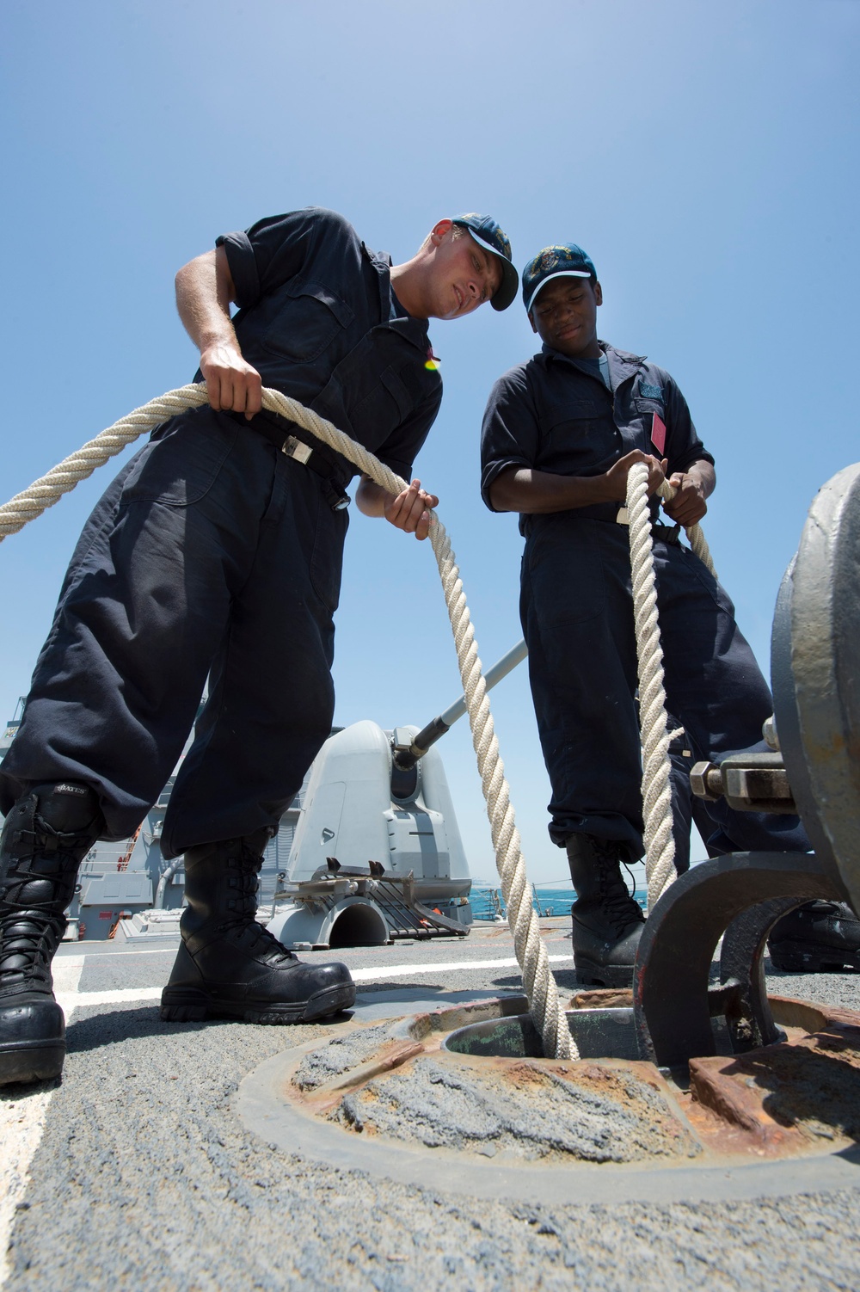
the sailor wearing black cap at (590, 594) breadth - 0.4 m
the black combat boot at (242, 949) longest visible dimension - 0.3 m
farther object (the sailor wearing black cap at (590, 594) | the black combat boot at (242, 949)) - The sailor wearing black cap
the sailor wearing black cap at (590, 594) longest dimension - 1.6 m
